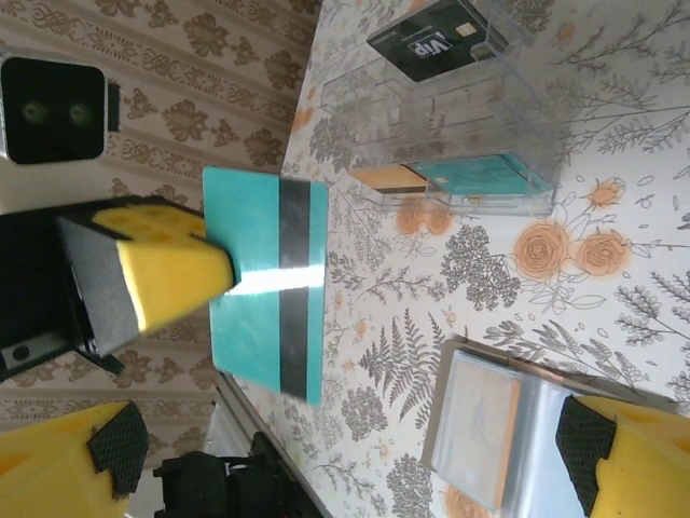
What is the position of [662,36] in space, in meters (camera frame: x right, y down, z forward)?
(0.191, -0.135, 0.253)

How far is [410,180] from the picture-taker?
14.88 inches

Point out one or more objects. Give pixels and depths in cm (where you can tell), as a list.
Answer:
- black card (437, 38): 27.5 cm
- clear plastic tray (454, 109)
- orange card (383, 178): 40.0 cm

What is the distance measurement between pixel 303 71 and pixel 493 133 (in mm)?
525

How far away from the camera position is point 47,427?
7.6 centimetres

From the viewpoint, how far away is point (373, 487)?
391 mm

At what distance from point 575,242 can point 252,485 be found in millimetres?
429

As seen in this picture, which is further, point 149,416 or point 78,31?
point 149,416

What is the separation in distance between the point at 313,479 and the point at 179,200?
1.566ft

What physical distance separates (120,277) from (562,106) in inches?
11.92

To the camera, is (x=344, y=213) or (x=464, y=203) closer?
(x=464, y=203)

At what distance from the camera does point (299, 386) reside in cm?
15.9

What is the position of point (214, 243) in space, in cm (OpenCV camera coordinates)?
(-5.1, -0.6, 16.0)

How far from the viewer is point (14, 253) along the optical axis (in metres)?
0.161

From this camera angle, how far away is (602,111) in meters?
0.275

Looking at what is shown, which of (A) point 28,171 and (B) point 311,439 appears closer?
(A) point 28,171

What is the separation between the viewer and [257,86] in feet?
2.398

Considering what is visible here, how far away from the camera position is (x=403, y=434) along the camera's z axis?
371mm
